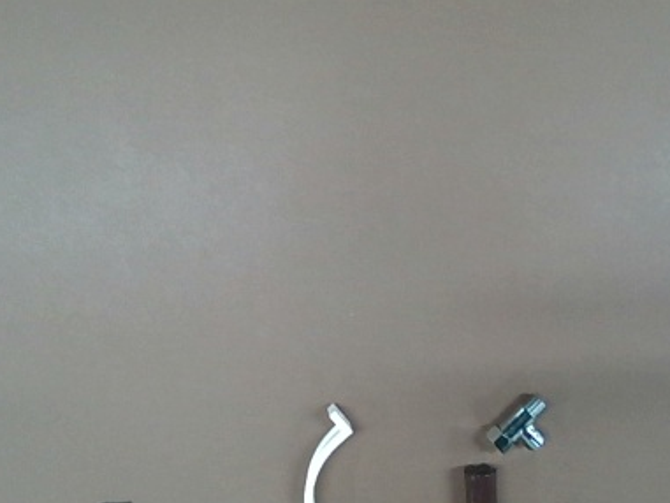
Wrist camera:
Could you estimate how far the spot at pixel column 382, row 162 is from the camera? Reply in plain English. Approximately 24.0 in.
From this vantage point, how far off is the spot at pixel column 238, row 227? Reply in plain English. Somewhere near 24.1 in.
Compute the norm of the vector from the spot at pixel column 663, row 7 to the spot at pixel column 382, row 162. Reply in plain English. Straight line: 11.3 in.
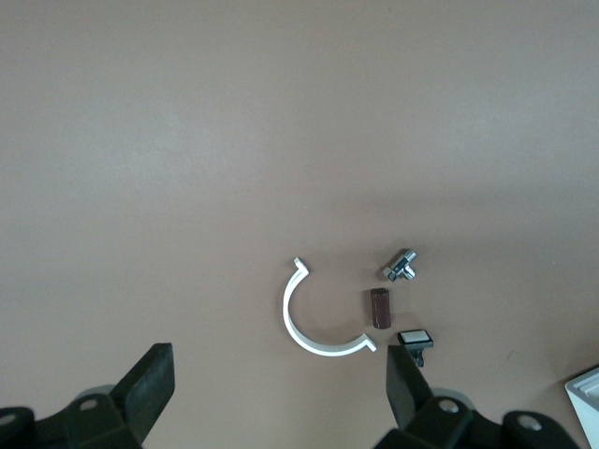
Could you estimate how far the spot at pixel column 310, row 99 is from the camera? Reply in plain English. Approximately 21.7 in.
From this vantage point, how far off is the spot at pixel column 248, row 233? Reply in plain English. Somewhere near 22.8 in.
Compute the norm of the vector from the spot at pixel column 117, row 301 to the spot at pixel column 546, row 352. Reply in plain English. Straight line: 29.1 in.
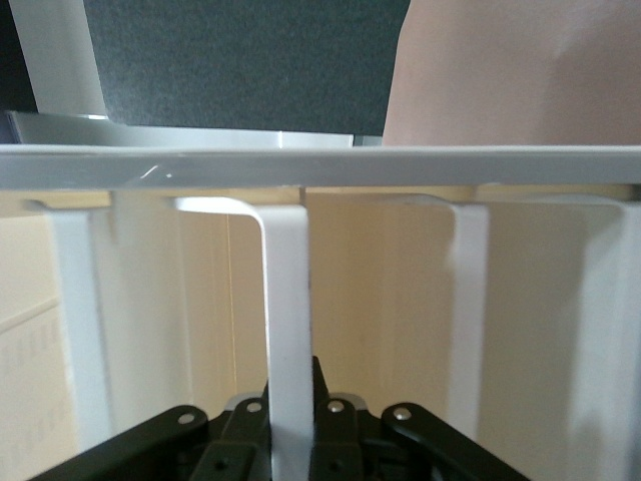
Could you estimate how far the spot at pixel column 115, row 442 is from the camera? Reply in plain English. Approximately 4.0 in.
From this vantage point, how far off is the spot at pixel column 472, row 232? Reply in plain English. Somewhere near 5.4 in.
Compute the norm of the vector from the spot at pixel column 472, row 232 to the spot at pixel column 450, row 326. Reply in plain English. Straight line: 1.4 in.
